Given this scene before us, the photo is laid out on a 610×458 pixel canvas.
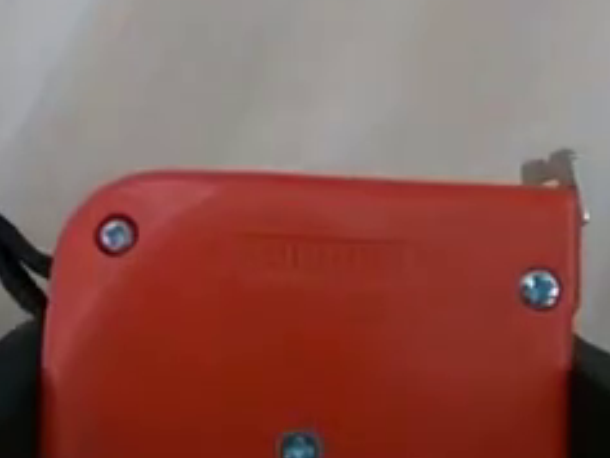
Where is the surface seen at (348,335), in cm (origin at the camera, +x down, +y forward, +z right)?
(1.1, 8.7, 0.4)

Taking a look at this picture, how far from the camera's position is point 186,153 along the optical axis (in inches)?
4.97

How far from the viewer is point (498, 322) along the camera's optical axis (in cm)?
9.0

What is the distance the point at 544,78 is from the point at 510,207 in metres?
0.06

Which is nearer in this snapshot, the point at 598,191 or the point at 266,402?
the point at 266,402

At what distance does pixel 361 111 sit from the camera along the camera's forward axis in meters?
0.13

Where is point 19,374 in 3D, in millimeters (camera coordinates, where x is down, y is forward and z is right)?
(15, 83, -29)

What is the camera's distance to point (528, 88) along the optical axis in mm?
138

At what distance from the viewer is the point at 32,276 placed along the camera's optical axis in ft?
0.40

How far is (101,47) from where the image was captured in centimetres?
12.6

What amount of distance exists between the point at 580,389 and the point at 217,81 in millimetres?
69

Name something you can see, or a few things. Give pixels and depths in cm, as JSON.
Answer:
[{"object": "red tape measure", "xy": [297, 425], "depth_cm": 8.6}]

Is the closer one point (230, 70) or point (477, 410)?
point (477, 410)

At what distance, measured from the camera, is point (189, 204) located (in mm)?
88

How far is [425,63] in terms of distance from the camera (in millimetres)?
135

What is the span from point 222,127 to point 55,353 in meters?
0.05

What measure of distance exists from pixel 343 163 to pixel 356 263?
0.146 ft

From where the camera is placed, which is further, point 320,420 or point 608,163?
point 608,163
